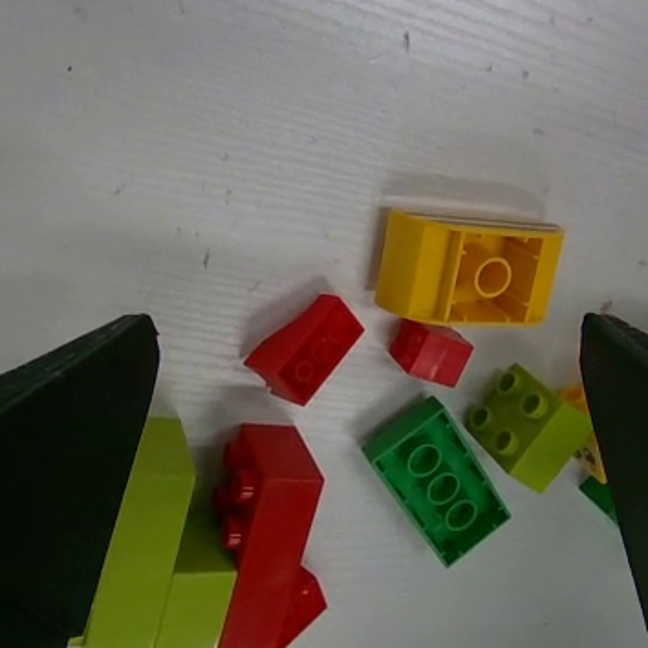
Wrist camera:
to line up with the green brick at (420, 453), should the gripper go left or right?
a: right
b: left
a
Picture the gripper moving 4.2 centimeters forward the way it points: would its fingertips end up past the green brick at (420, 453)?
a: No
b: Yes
b
